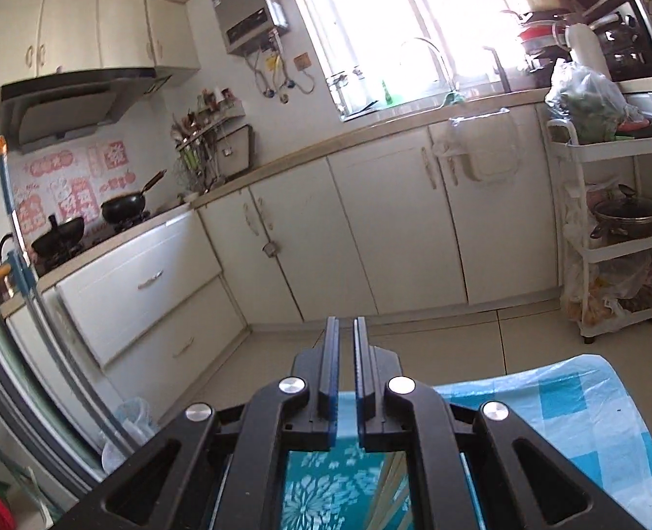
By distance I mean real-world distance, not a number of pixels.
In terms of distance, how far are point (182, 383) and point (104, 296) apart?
0.51 meters

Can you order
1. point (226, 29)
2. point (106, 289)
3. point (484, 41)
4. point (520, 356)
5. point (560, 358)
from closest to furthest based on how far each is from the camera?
point (560, 358), point (520, 356), point (106, 289), point (484, 41), point (226, 29)

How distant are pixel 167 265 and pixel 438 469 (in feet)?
4.25

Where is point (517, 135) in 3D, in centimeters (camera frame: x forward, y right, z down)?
(64.1, 52.2, -35.5)

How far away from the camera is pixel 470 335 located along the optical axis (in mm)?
984

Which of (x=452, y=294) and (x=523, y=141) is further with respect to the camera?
(x=452, y=294)

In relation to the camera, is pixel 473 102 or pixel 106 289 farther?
pixel 106 289

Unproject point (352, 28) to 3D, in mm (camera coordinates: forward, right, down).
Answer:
(1232, 120, -1262)

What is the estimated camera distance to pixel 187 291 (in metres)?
1.24

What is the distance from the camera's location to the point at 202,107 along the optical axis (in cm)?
158.0

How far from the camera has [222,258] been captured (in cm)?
140.5

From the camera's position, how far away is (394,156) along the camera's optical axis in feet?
3.01

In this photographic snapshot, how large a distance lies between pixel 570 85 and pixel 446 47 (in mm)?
899

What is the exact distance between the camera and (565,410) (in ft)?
0.72

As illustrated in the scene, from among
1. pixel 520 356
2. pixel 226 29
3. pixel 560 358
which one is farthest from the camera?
pixel 226 29

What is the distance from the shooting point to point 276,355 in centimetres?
132.9

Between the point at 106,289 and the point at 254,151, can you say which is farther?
the point at 254,151

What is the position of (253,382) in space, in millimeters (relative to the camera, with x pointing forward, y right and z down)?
(1198, -317, 506)

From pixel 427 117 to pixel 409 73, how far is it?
0.65 metres

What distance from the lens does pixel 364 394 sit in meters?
0.08

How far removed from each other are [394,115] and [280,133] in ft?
2.11

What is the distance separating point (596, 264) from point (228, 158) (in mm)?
1798

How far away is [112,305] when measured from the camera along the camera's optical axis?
88.9cm
